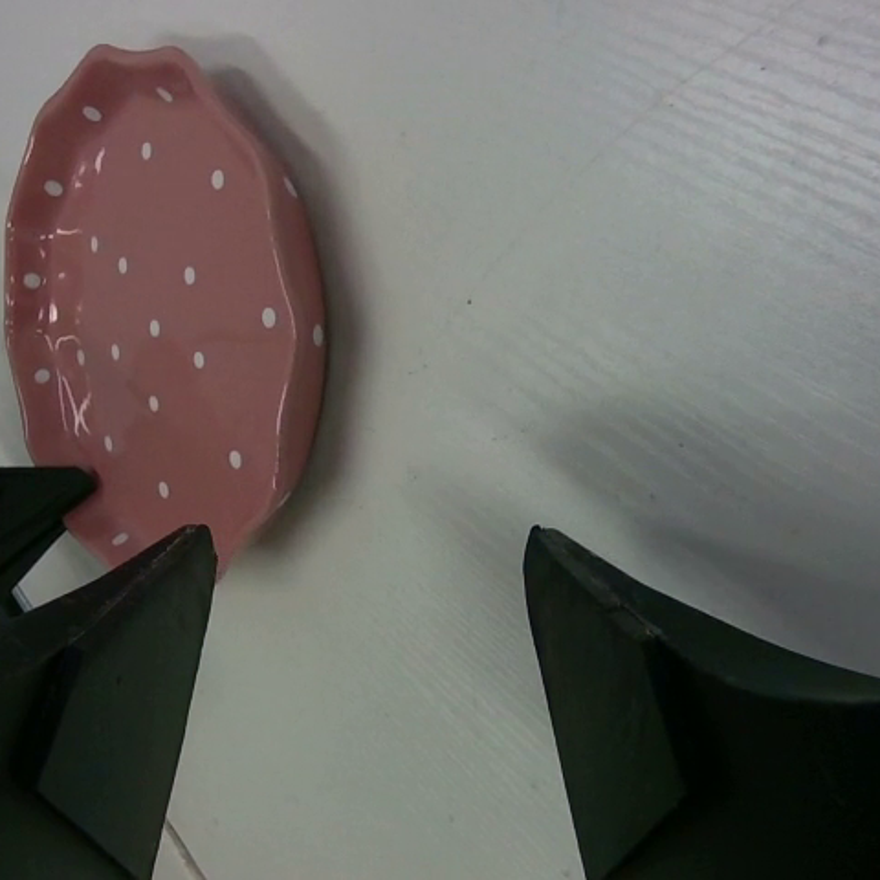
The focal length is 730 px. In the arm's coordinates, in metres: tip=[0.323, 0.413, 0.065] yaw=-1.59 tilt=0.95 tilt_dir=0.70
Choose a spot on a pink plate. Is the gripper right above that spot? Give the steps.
Pink plate: pixel (165, 297)
Going straight down, the gripper lands at: (516, 484)
Gap right in the image: about -0.142 m
Gap up in the image: about 0.048 m
Image right, in the arm's axes = (cos(yaw), sin(yaw)) = (cos(-1.59), sin(-1.59)) = (-0.019, -1.000)
Image up, in the arm's axes = (-sin(yaw), cos(yaw)) = (1.000, -0.019)
Move = gap right * image right + gap up * image up = -0.142 * (-0.019, -1.000) + 0.048 * (1.000, -0.019) = (0.051, 0.141) m
Target = tip + move = (0.323, 0.413) + (0.051, 0.141) = (0.374, 0.554) m
Distance to move = sqrt(0.051^2 + 0.141^2) = 0.150 m
Lined up (within 0.02 m)? 0.150 >= 0.02, so no
